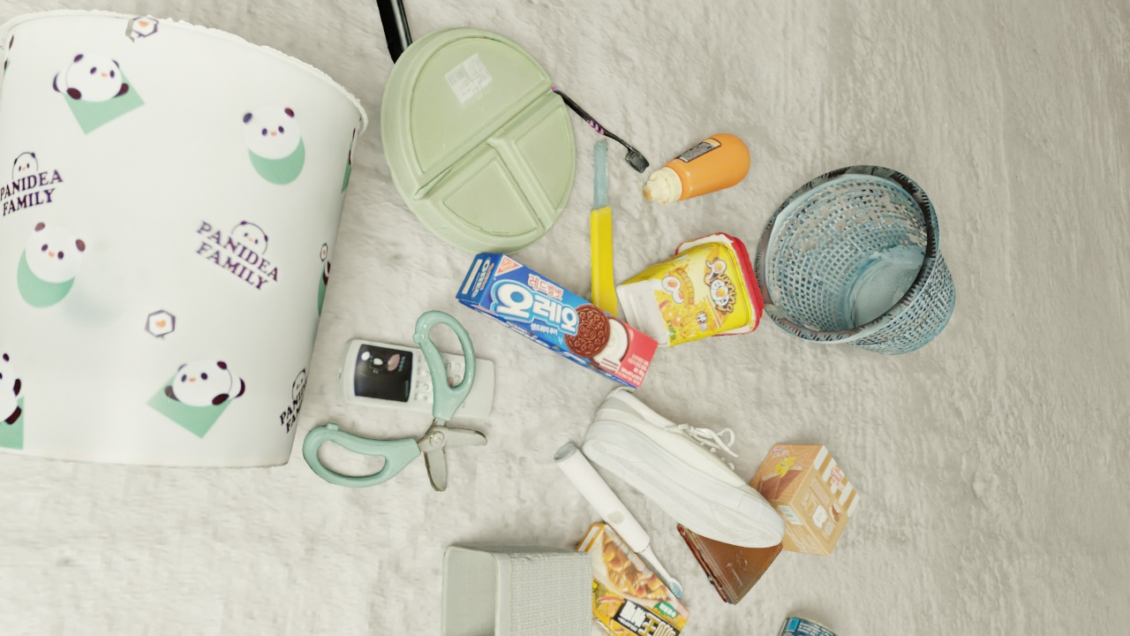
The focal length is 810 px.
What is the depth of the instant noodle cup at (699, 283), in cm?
89.3
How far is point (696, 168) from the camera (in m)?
0.922
